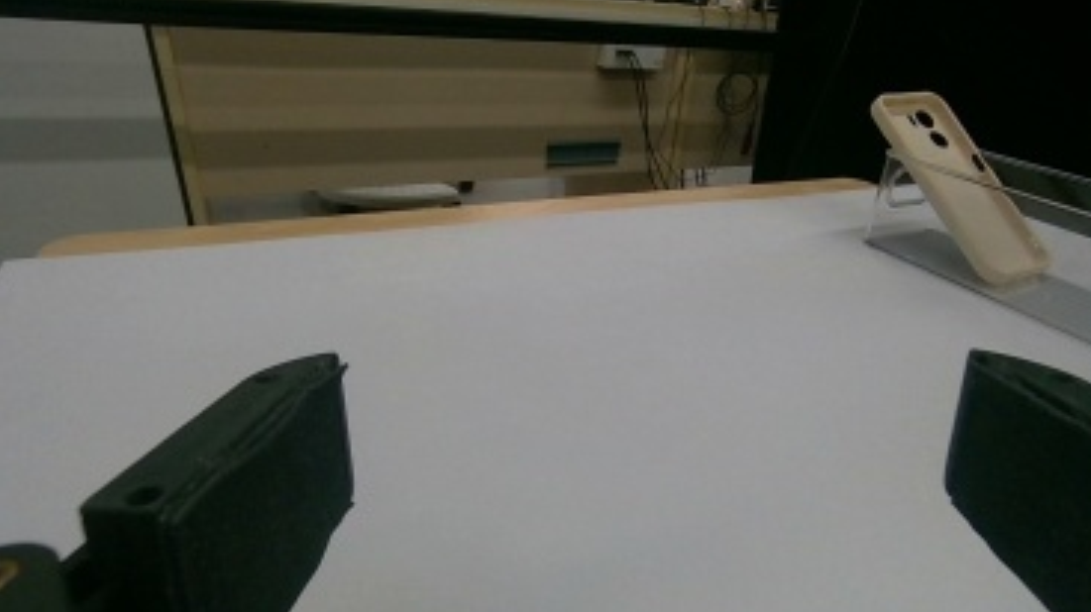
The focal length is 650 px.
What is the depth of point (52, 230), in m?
1.208
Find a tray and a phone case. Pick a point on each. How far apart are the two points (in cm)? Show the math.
Tray: at (1077, 298), depth ≈ 44.0 cm
Phone case: at (961, 185), depth ≈ 46.5 cm
Gap across the image ≈ 10.6 cm
Depth gap = 46.5 - 44.0 = 2.5 cm
Straight-line distance = √(gap across the image² + depth gap²) = √(10.6² + 2.5²) = 10.9 cm
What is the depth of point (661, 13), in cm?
155.6
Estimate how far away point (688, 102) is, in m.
1.737
